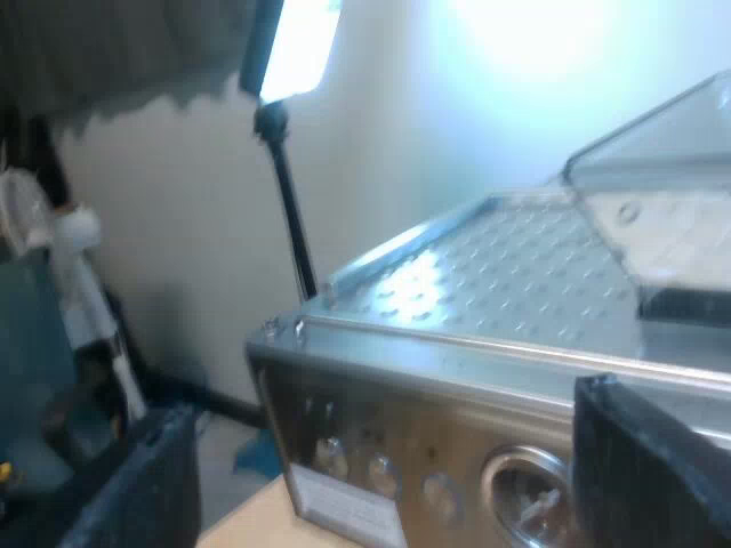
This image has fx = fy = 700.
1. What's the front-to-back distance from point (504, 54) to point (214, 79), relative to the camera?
approximately 0.52 m
